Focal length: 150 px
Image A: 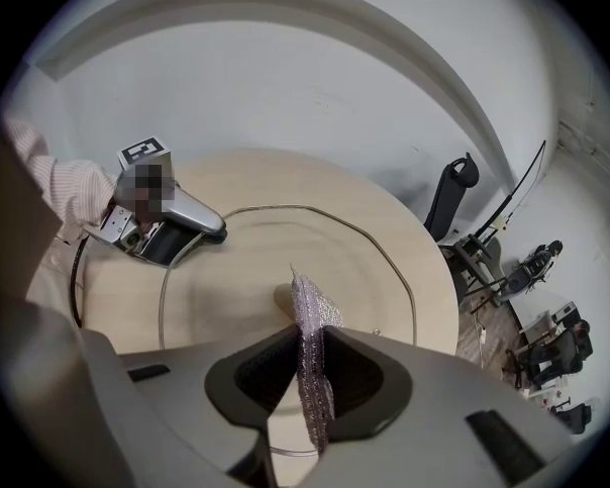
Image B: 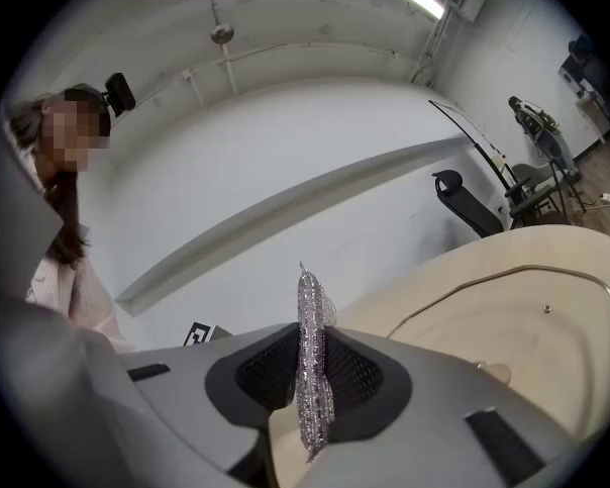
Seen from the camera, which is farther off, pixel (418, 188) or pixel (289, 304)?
pixel (418, 188)
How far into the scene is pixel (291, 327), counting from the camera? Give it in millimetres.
It's roughly 96 millimeters from the lens.
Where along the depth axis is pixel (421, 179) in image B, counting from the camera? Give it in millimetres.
The depth is 1126 millimeters.
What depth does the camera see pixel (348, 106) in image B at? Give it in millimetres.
The camera is 1218 millimeters from pixel (348, 106) in image B.
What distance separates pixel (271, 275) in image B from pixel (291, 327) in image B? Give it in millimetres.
That's roughly 812 millimeters.
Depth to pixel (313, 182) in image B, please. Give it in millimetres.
That's 939 millimeters.
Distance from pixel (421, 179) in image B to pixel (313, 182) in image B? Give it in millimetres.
Close to 1048 millimeters.
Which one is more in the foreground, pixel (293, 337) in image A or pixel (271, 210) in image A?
Pixel (293, 337) in image A is in front.
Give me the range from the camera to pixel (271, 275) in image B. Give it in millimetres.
It's roughly 876 millimeters from the lens.
